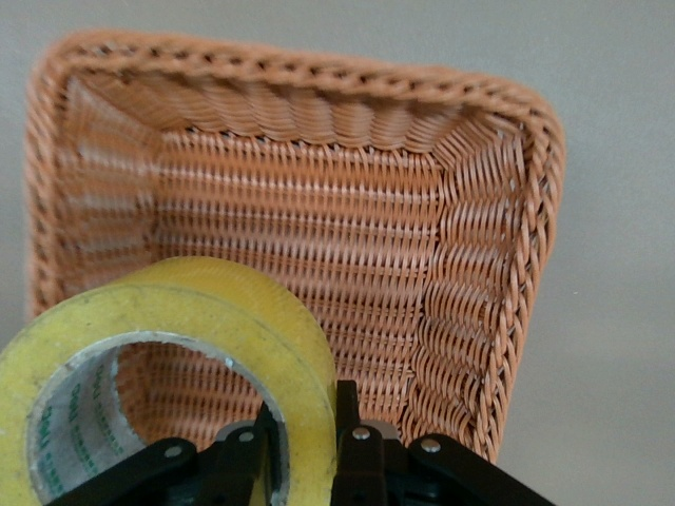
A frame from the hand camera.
is the camera less than 300mm away from pixel [556, 258] yep
At what distance from the camera does pixel [275, 247] appear? It's 251mm away.
How far does pixel [444, 348] lie from the point of view of this shot? Approximately 231mm.
